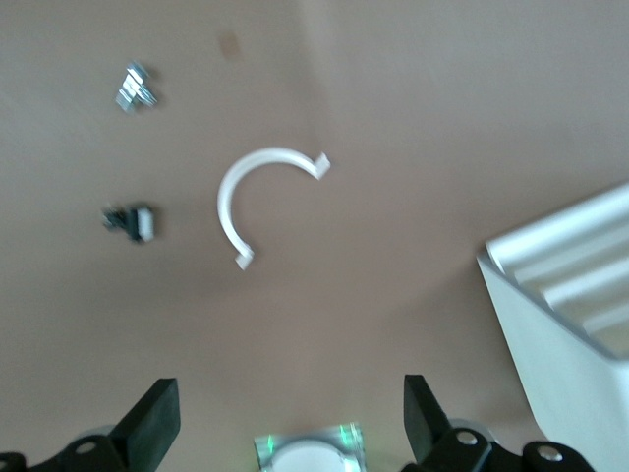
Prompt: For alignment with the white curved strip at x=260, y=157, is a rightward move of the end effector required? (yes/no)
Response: No.

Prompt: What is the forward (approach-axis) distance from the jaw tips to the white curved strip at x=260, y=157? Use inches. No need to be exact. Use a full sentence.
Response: Measured along the approach axis, the fingertips are short of the white curved strip at x=260, y=157 by 15in.

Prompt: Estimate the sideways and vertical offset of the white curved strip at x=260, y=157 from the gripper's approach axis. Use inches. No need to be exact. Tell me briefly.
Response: The gripper should go 3in to the left and 6in up.

